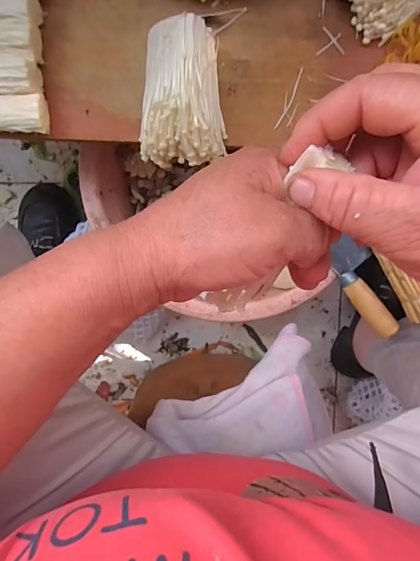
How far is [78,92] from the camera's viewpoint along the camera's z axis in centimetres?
36.8

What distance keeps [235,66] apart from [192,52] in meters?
0.07

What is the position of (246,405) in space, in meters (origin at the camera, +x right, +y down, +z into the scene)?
(0.042, 0.144, 0.431)

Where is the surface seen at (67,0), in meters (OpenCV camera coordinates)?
(-0.134, -0.262, 0.349)

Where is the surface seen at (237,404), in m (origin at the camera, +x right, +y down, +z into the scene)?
(0.032, 0.143, 0.428)

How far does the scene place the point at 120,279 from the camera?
17.0 cm

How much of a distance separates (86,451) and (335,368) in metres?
0.51

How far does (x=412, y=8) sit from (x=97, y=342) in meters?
0.39

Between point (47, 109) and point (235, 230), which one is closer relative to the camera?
point (235, 230)

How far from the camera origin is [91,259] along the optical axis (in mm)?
168

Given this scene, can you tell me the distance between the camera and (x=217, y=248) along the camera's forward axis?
0.547ft

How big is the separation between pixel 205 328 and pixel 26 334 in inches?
20.72

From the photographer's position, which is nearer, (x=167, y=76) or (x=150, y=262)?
(x=150, y=262)

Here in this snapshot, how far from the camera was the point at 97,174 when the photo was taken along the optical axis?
480 millimetres

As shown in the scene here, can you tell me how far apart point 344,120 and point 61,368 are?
6.84 inches

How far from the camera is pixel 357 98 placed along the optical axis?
0.508ft

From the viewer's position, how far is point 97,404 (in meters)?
0.35

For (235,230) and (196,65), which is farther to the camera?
(196,65)

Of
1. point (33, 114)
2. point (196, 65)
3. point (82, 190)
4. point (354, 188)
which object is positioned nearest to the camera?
point (354, 188)

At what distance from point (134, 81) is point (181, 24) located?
80mm

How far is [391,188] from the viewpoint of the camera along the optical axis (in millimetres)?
150

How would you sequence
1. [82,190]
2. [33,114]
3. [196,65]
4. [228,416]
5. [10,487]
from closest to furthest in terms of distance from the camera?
[10,487] < [196,65] < [33,114] < [228,416] < [82,190]

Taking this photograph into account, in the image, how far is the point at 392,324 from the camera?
1.584ft
